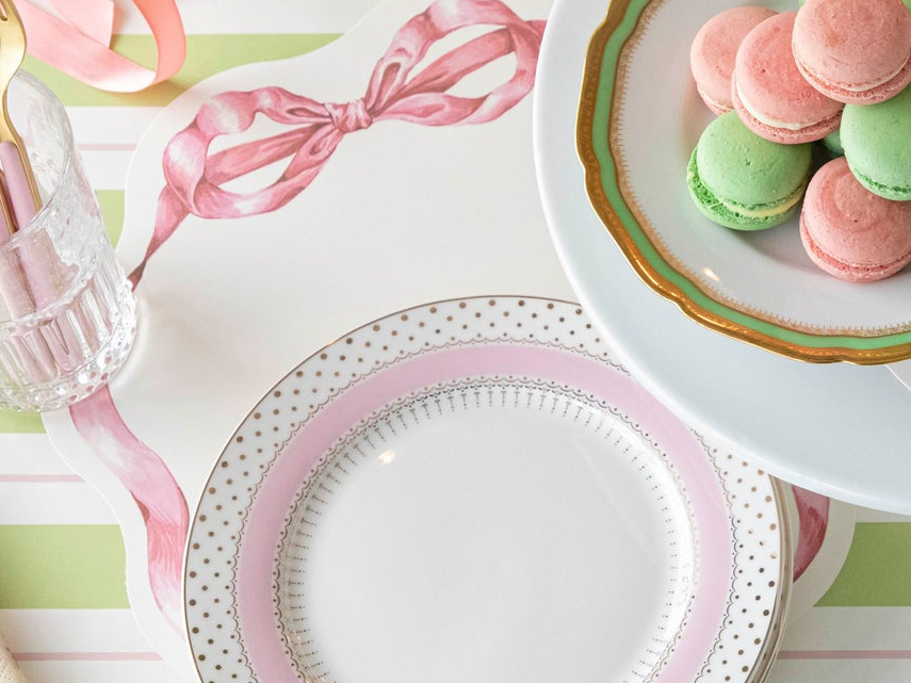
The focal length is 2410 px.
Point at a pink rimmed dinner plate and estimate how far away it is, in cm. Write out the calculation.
Location: (482, 585)
Edge pixels: (190, 554), (783, 615)
Size in the image = sqrt((783 - 190)^2 + (615 - 554)^2) = 596 px
Physical size: about 20.6 cm
Distance from the camera = focal length * physical size / size in the image = 2410 * 20.6 / 596 = 83.3 cm
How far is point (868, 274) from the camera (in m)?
0.76
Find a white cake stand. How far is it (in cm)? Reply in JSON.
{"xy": [853, 403], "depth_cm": 78.4}
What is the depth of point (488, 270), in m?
0.91
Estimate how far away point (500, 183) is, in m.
0.92
